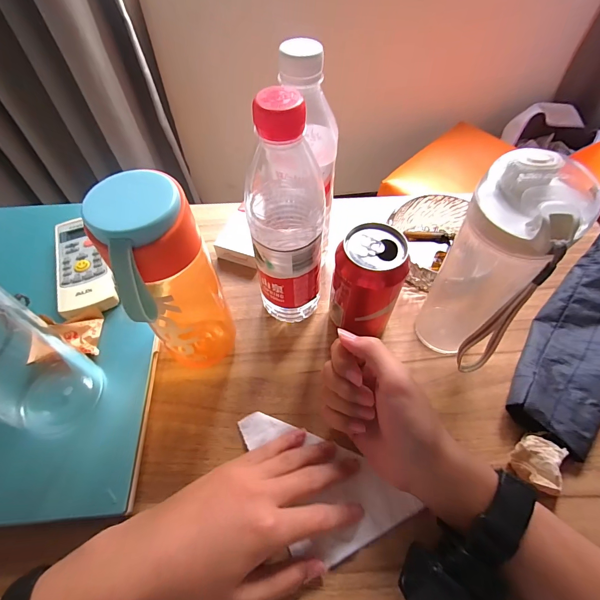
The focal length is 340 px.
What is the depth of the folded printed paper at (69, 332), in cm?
33.4
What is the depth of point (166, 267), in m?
0.246
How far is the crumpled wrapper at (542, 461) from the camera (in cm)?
28.9
